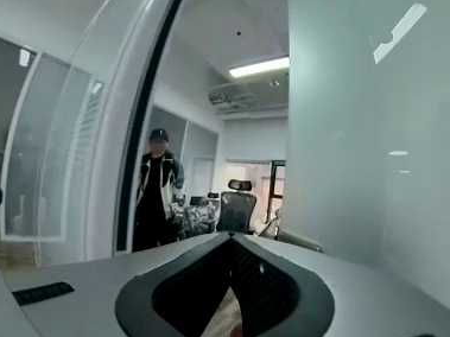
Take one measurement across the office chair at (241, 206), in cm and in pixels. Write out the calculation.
Actual size ≈ 44.2 cm
Opposite edges: (221, 204), (253, 208)
Apparent size = sqrt((253 - 221)^2 + (208 - 204)^2) = 32 px
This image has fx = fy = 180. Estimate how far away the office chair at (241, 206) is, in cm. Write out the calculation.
Depth = focal length * actual size / apparent size = 180 * 44.2 / 32 = 248.6 cm
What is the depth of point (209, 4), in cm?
241.5
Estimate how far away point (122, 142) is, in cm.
27.5
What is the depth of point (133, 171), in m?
0.29
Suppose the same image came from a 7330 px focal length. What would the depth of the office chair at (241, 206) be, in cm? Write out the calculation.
Depth = focal length * actual size / apparent size = 7330 * 44.2 / 32 = 10124.6 cm
